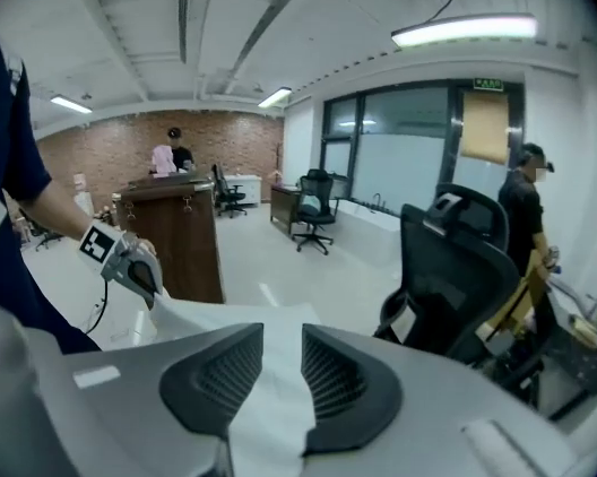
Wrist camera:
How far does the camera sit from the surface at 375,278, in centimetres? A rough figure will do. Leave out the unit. 196
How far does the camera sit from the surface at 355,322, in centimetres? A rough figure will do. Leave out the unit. 134
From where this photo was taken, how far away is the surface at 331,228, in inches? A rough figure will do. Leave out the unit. 107
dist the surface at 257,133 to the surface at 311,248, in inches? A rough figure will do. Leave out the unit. 136
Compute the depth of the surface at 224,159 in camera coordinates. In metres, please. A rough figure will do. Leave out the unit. 3.84
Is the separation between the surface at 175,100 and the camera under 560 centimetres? Yes.
